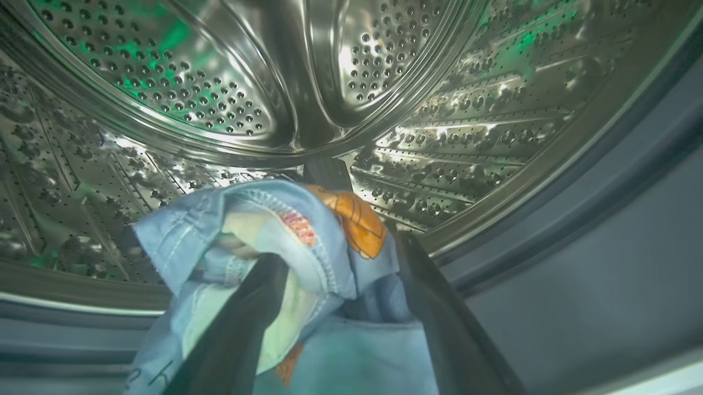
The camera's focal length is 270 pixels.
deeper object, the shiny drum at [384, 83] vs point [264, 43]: The shiny drum at [384, 83].
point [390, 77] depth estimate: 14.0 in.
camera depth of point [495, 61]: 10.9 in.
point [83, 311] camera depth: 5.1 in.
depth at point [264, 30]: 10.9 in.
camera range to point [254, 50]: 11.5 in.
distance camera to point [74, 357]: 4.6 in.
